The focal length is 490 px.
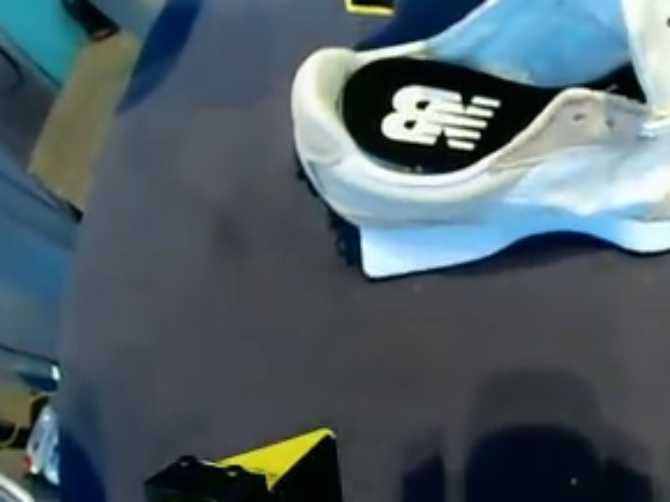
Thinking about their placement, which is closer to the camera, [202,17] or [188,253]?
[188,253]

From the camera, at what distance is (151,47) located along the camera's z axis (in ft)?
1.540

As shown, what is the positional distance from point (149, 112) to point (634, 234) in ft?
1.350

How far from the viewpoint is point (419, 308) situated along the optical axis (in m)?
0.263

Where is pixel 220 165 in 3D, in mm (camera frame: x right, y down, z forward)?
(-89, -62, 359)

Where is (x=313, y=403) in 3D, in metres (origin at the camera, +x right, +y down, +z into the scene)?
(-0.016, 0.085, 0.270)

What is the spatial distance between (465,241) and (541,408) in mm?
95

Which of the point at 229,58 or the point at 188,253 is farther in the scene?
the point at 229,58

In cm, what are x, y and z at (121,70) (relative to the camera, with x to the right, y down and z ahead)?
(-99.1, -74.2, 188.1)

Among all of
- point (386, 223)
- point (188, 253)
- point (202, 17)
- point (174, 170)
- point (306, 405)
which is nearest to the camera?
point (386, 223)

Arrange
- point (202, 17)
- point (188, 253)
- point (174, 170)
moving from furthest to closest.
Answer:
1. point (202, 17)
2. point (174, 170)
3. point (188, 253)

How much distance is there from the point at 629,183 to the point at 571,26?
3.16 inches

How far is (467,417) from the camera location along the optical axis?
234mm

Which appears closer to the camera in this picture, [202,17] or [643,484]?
[643,484]

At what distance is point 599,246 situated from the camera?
234 millimetres

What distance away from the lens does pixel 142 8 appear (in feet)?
3.465

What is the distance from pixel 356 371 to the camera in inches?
10.48

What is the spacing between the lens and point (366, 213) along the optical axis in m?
0.223

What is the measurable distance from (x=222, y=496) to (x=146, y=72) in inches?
18.62

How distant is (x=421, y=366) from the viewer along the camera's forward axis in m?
0.252

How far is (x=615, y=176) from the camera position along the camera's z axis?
183 millimetres

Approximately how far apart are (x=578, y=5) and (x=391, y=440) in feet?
0.766

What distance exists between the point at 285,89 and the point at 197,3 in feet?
0.698
